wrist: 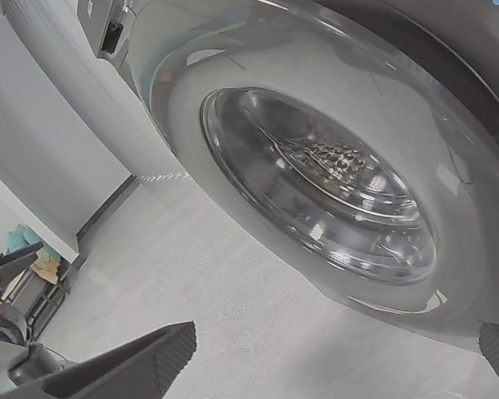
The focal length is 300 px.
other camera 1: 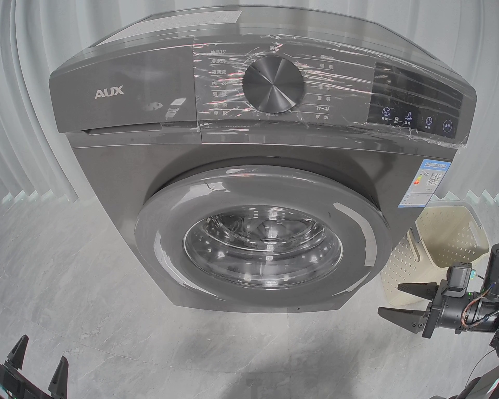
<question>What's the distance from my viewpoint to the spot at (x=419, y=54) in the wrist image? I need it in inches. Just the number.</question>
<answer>5.1</answer>
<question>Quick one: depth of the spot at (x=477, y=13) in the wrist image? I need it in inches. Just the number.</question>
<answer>3.7</answer>
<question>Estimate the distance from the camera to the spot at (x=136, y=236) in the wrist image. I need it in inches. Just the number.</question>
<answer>92.7</answer>
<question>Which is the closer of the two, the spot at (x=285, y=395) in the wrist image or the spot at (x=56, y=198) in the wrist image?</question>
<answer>spot at (x=285, y=395) in the wrist image</answer>
